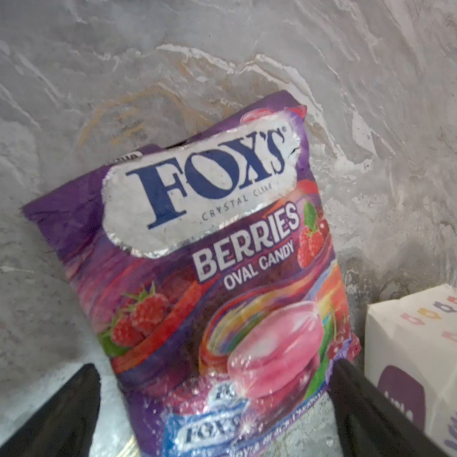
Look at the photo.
fingers -> the purple snack pouch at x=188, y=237: lateral, vertical, depth, in m? Round it.
left 0.01 metres, then up 0.04 metres, then forward 0.02 metres

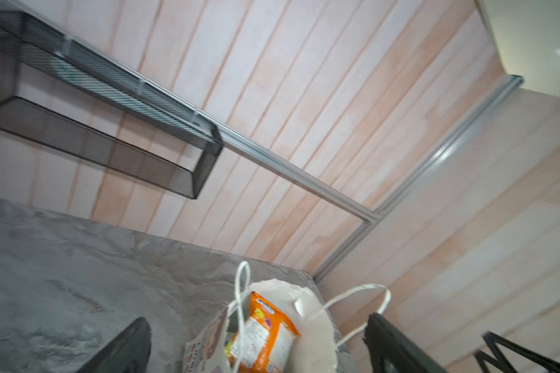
fingers -> the orange snack: lateral, vertical, depth, in m? Round it.
right 0.02 metres, then down 0.27 metres, then forward 0.18 metres

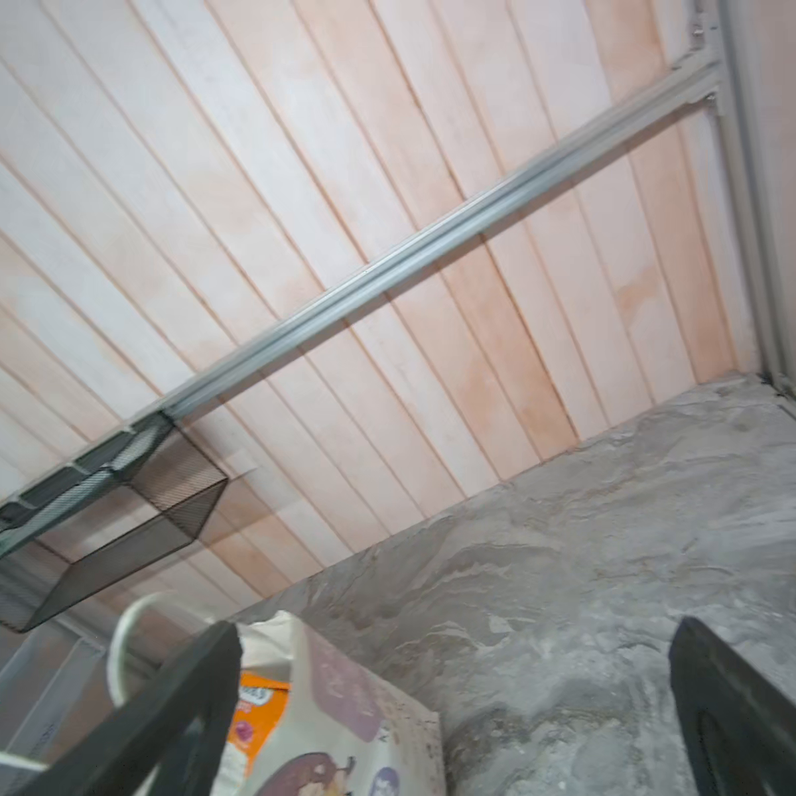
fingers -> the orange-backed pouch: lateral, vertical, depth, in m? Round it.
left 0.13 metres, then down 0.22 metres, then forward 0.12 metres

